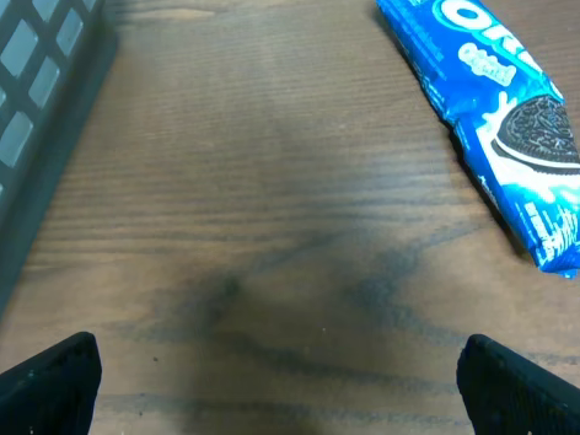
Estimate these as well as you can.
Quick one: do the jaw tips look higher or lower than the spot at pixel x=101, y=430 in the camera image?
Higher.

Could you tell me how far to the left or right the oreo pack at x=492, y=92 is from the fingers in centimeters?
10.8 cm right.

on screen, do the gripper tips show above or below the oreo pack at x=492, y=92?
Below.

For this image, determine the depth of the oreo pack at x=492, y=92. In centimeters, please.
19.7 cm.

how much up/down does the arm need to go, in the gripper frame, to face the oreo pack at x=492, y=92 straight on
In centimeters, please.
4.0 cm up.

